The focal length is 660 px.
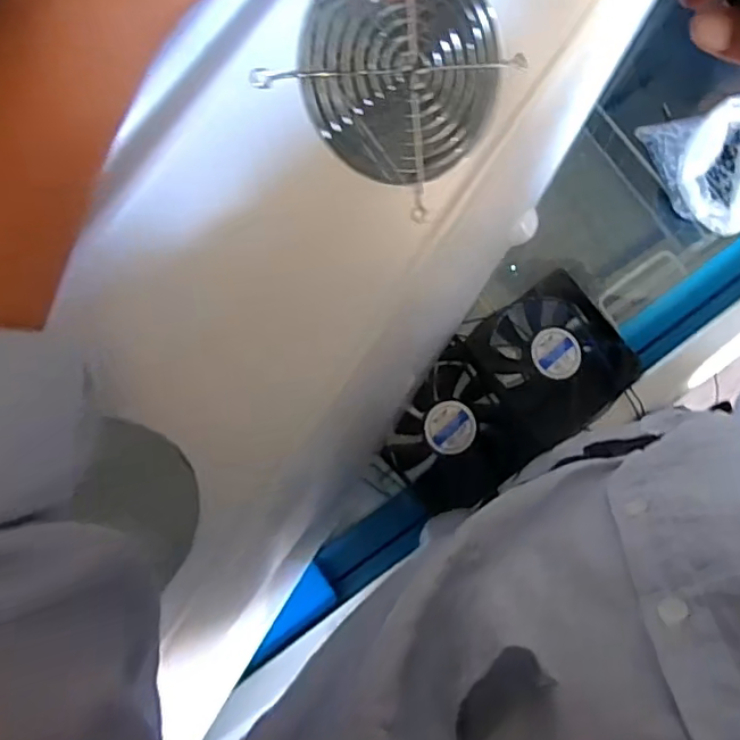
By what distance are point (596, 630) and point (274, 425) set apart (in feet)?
0.60

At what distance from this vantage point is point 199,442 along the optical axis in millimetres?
330

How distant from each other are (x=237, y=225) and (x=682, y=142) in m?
0.47

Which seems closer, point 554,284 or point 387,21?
point 387,21

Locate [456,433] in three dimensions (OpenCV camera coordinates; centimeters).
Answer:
(8.0, 5.3, 59.3)

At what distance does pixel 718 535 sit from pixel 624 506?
0.215 feet

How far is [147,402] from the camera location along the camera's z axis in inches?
11.55

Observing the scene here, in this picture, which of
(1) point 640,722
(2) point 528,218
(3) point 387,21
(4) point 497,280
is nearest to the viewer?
(1) point 640,722

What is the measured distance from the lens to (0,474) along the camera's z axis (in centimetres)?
23.9

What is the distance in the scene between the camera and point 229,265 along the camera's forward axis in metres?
0.30

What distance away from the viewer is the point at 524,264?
1014 mm

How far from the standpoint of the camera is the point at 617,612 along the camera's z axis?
0.25m

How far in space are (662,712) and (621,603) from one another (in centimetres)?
5.4

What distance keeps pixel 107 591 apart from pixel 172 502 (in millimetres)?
85

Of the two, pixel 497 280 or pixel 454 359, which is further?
pixel 497 280

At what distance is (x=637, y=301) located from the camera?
656mm

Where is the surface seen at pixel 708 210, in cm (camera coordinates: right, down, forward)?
(31.2, -14.5, 55.1)

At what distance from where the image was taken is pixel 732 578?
0.24 meters

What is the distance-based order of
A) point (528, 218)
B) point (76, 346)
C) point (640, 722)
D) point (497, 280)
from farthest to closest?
point (497, 280)
point (528, 218)
point (76, 346)
point (640, 722)

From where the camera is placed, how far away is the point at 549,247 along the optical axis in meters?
1.00

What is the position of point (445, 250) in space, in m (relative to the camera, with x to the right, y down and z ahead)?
(0.046, -0.072, 0.385)

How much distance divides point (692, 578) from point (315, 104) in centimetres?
25.3

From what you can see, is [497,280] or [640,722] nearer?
[640,722]
